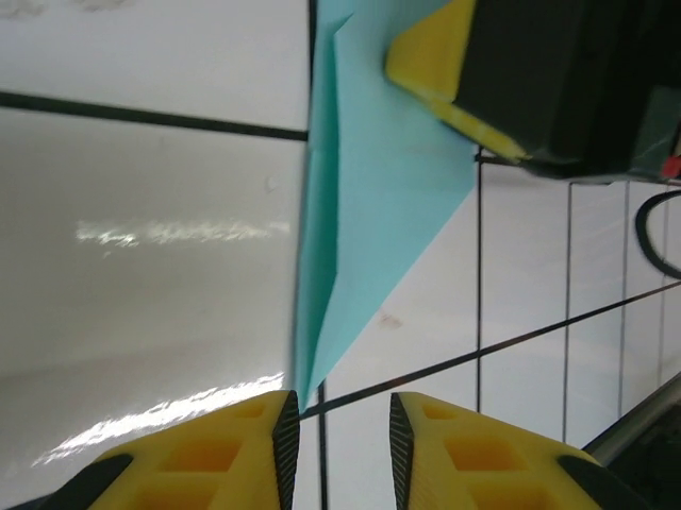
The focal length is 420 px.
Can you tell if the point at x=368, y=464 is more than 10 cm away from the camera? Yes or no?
Yes

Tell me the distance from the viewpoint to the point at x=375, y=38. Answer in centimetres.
16.4 cm

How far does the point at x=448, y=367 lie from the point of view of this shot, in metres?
0.204 m

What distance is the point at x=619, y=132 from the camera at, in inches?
4.9 in

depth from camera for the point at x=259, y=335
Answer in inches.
5.6 in

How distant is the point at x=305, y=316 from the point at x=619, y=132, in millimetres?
115 mm

